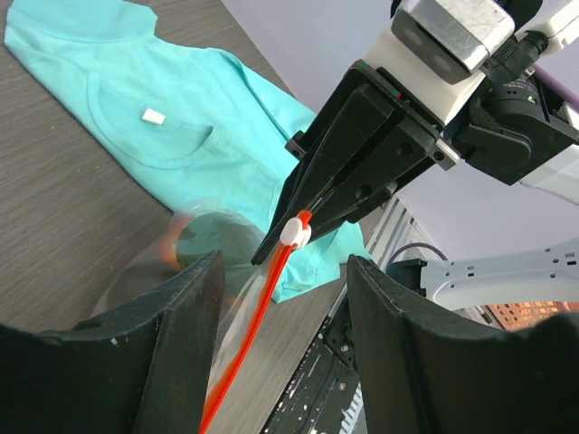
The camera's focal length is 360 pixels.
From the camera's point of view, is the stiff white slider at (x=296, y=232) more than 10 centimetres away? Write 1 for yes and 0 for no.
1

